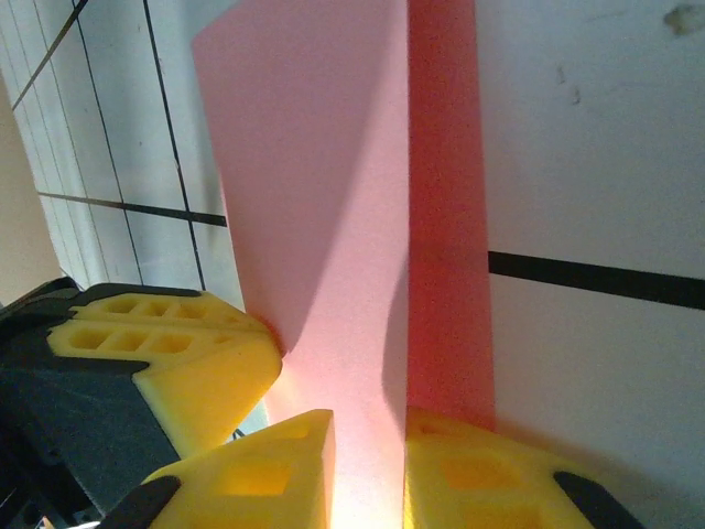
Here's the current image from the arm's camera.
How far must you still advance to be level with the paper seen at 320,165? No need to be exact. roughly 0.03m
